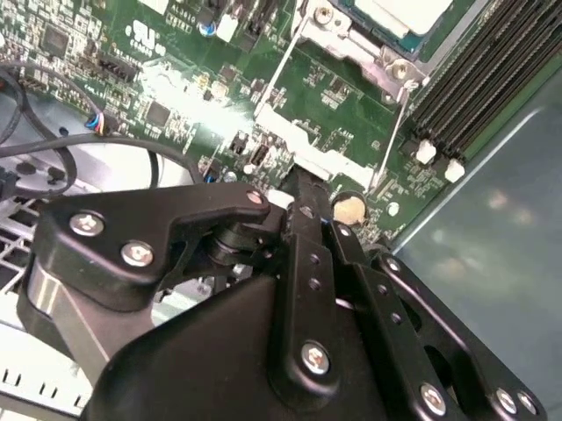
camera-nearest of the point at (x=227, y=355) and the cpu cover at (x=346, y=38): The point at (x=227, y=355)
measured depth of the point at (x=199, y=92): 183 mm
depth at the point at (x=434, y=20): 155 mm
the point at (x=97, y=120) distance from lens: 173 mm
